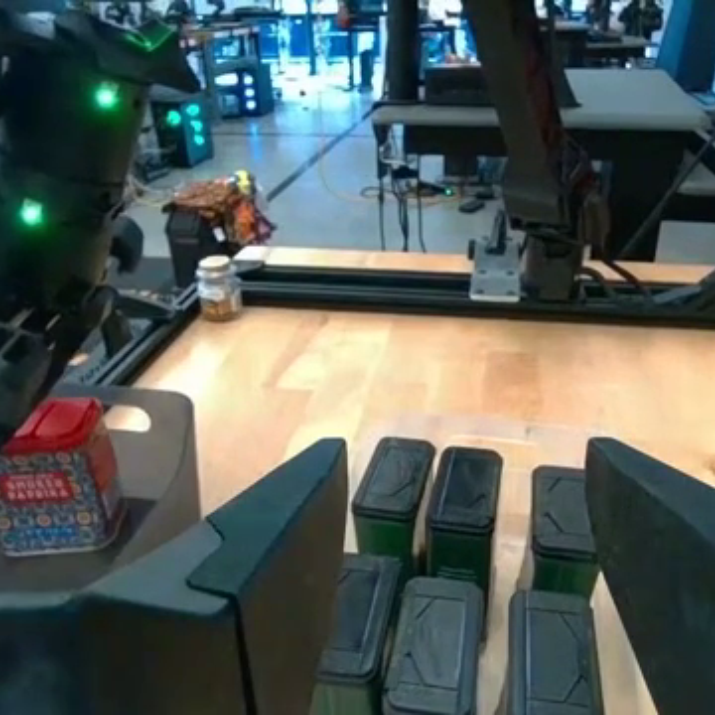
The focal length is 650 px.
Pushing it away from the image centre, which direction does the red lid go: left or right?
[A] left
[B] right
A
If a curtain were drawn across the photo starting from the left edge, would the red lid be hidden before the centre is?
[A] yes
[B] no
A
